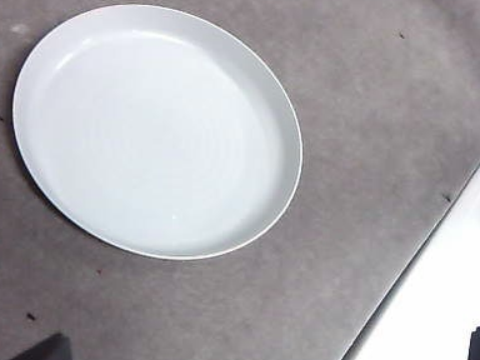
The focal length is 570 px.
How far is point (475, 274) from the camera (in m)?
0.445
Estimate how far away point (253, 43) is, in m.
0.453
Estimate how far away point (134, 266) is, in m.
0.343
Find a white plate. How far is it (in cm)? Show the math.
Pixel: (158, 134)
Opposite edges: (23, 65), (291, 198)
Size in the image = √((291 − 23)² + (198 − 65)²) = 299 px
True size ≈ 19.0 cm
Distance = focal length × true size ÷ size in the image = 570 × 19.0 ÷ 299 = 36.2 cm
